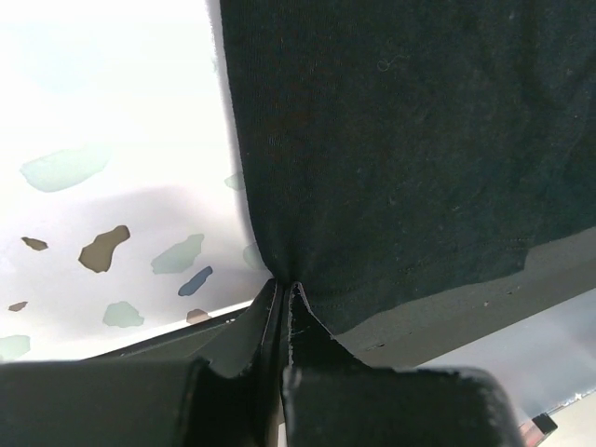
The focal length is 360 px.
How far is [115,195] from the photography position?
0.328 feet

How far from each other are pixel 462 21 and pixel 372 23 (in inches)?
1.22

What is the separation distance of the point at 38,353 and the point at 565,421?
0.809m

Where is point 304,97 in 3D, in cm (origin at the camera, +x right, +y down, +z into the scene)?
(0.0, -3.7, 10.3)

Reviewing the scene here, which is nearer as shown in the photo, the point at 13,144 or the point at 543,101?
the point at 13,144

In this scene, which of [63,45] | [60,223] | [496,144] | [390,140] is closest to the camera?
[63,45]

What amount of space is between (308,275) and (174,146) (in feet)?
0.242

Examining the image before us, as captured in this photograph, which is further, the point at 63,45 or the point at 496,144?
the point at 496,144

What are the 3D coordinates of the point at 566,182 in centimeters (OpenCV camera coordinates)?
(13.3, -2.2, 18.1)

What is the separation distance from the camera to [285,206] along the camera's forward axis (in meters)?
0.123

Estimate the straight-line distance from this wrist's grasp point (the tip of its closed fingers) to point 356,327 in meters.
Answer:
0.056

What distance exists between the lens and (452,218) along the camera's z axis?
0.526 feet

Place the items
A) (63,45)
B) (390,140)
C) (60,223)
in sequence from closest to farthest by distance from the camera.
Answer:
(63,45), (60,223), (390,140)

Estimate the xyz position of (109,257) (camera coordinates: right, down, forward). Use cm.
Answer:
(-6.0, 1.0, 11.1)

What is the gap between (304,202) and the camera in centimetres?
12.5

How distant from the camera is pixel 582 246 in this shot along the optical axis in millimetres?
235

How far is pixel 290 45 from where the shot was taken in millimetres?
93

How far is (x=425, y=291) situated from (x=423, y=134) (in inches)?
3.66

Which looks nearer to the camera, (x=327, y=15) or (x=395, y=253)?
(x=327, y=15)

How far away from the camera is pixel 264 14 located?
8.6 cm

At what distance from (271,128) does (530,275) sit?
0.206 m

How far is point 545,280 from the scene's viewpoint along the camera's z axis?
0.245 m

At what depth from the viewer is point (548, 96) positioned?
0.139 meters

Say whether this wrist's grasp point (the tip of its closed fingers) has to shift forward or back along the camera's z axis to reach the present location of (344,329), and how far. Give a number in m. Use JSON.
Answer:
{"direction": "forward", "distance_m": 0.031}

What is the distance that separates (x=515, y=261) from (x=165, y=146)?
199 mm

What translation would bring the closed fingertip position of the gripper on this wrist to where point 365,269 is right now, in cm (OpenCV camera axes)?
(3.5, -0.6, 1.0)

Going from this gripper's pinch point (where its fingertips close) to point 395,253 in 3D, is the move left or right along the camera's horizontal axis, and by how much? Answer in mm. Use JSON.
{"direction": "right", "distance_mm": 48}
